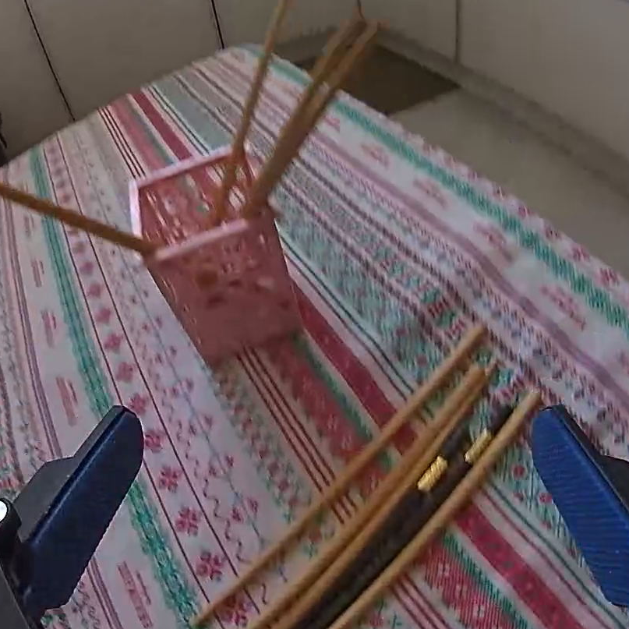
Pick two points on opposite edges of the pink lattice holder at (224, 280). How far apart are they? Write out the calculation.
Actual span ≈ 12.0 cm
Opposite edges: (180, 163), (251, 347)
Apparent span = √((251 - 180)² + (347 - 163)²) = 197 px
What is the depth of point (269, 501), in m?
0.236
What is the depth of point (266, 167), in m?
0.205
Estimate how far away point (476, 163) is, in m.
0.895
